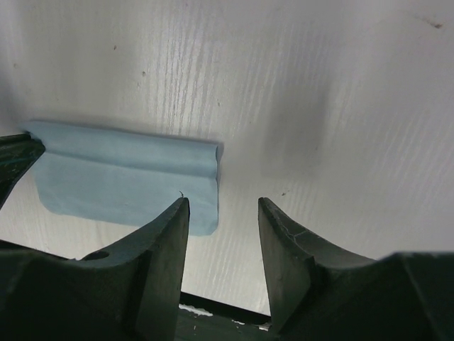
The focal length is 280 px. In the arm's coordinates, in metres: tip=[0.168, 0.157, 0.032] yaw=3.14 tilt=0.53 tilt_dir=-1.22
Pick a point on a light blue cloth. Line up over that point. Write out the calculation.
Light blue cloth: pixel (98, 174)
Going straight down, the gripper lands at: (232, 182)
Error right in the picture ≈ -0.094 m
Error up in the picture ≈ -0.001 m
Picture right, in the arm's axes = (cos(yaw), sin(yaw)) = (cos(3.14), sin(3.14)) = (-1.000, 0.002)
Picture up, in the arm's axes = (-sin(yaw), cos(yaw)) = (-0.002, -1.000)
Move = error right × picture right + error up × picture up = -0.094 × (-1.000, 0.002) + (-0.001) × (-0.002, -1.000) = (0.094, 0.001) m
New position = tip + move = (0.168, 0.157) + (0.094, 0.001) = (0.262, 0.158) m
Distance to move = √(0.094² + 0.001²) = 0.094 m
Lined up already (within 0.02 m)? 0.094 ≥ 0.02, so no
